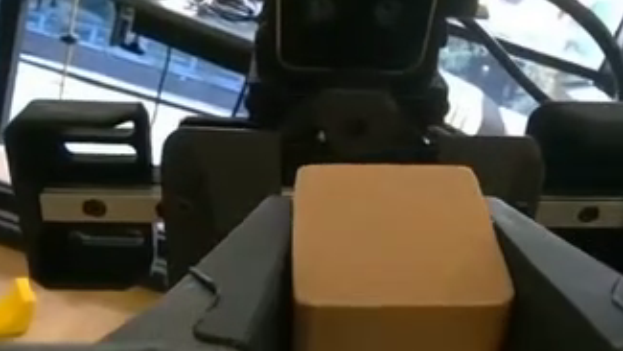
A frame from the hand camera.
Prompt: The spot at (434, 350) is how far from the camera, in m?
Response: 0.08 m

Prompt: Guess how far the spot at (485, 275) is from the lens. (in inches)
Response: 3 in

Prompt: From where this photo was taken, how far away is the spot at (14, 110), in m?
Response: 2.65 m

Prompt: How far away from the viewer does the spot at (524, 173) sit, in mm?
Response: 174 mm

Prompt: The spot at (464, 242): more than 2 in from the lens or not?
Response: yep

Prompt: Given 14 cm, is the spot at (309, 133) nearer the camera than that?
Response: nope

